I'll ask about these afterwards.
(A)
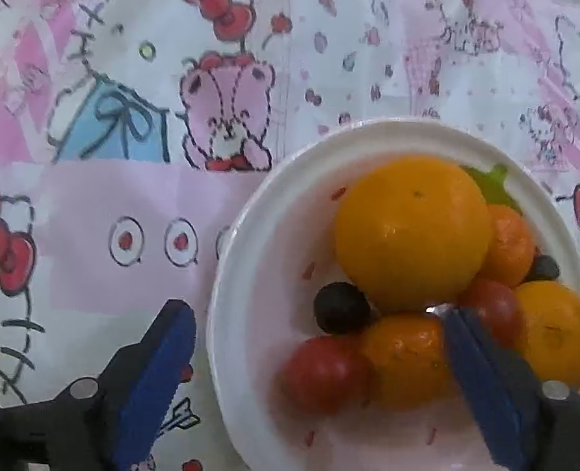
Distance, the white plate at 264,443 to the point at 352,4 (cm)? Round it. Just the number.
21
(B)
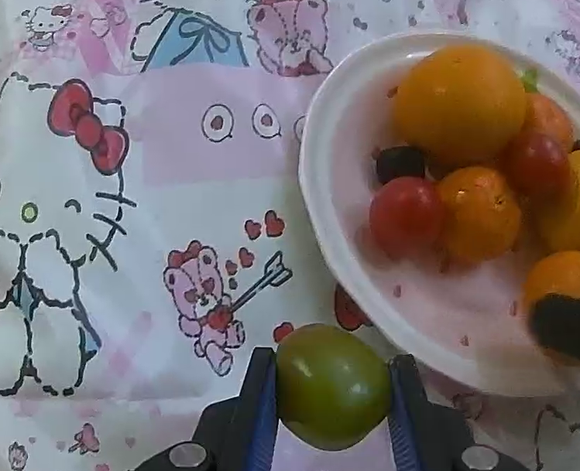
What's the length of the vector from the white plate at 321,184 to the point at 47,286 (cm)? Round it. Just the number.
12
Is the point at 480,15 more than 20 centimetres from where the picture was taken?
yes
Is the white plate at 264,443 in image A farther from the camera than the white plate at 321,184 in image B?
no
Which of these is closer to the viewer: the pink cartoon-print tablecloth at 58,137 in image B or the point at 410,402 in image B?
point at 410,402 in image B
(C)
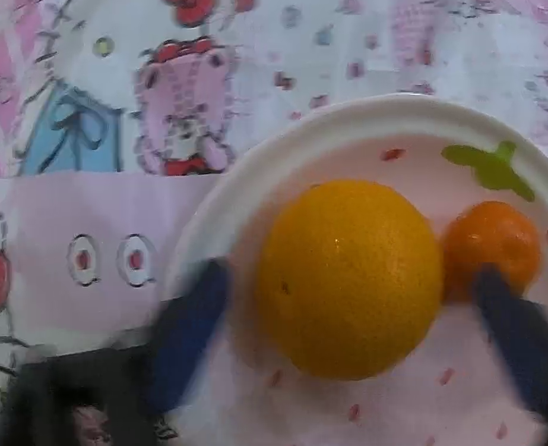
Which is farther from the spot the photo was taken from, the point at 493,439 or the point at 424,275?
point at 493,439
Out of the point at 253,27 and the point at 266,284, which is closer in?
point at 266,284
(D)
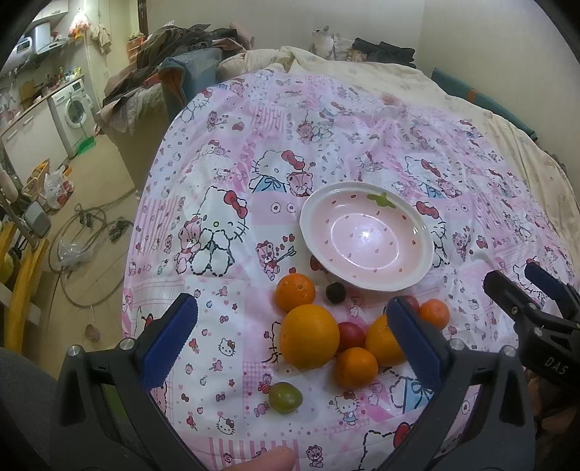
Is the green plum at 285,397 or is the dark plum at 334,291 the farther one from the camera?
dark plum
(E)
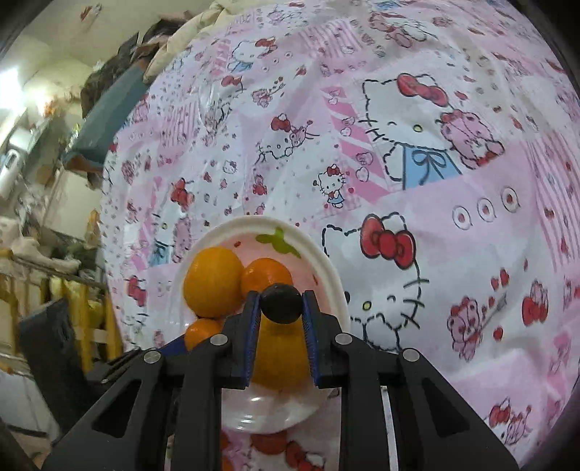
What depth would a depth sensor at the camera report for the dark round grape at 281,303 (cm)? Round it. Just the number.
12
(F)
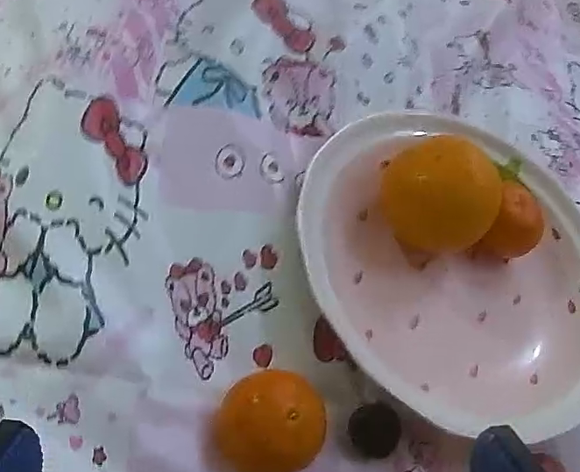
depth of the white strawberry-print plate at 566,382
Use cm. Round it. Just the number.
25
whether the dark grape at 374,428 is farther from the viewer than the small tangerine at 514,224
no
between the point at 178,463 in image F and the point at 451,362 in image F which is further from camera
point at 451,362 in image F
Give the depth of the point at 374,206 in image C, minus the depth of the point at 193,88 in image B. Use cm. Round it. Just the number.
-11
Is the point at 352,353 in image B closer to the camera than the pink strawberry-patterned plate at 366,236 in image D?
yes
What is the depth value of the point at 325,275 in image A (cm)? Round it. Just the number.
17
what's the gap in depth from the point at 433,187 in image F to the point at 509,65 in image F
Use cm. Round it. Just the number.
14
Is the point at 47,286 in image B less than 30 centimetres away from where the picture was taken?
yes
